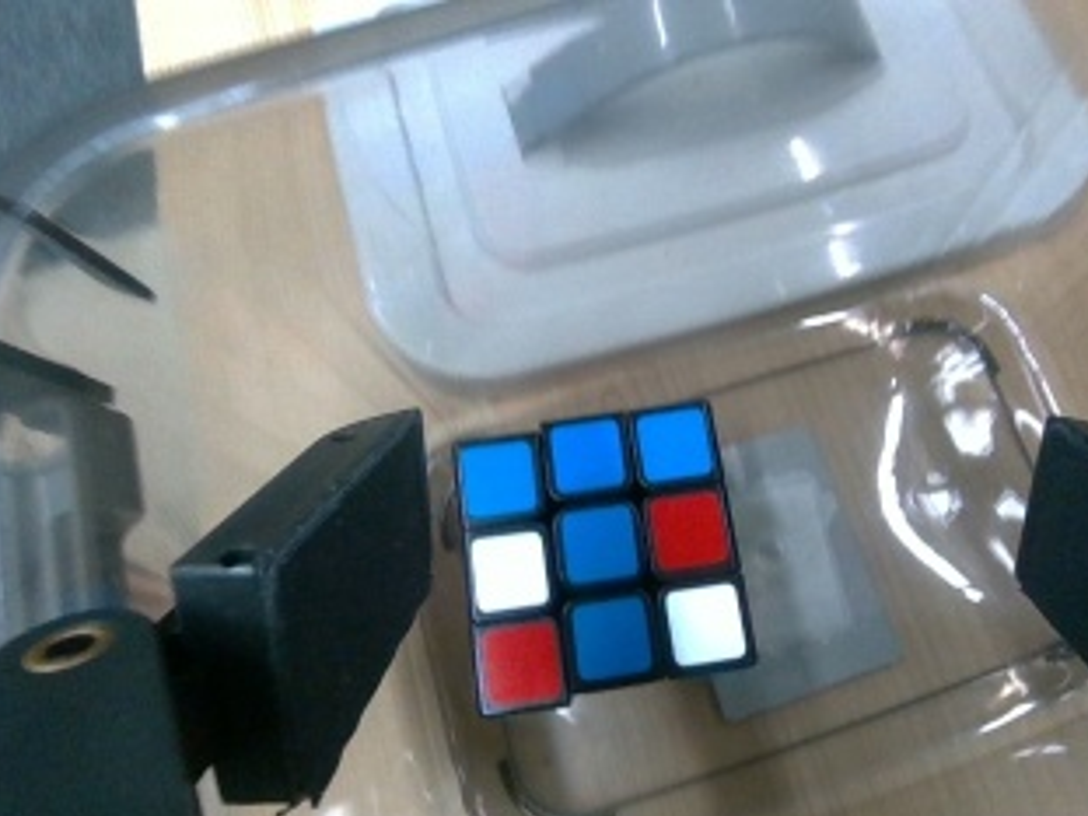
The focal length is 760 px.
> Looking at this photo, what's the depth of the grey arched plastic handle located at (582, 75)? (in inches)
It's roughly 10.3 inches from the lens.
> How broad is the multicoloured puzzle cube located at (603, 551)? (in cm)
5.4 centimetres, roughly.
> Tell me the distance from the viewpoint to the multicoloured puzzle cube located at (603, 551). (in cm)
Depth: 15.5 centimetres.
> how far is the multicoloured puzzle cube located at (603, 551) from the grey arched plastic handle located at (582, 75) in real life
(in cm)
Roughly 18.0 centimetres in a straight line.
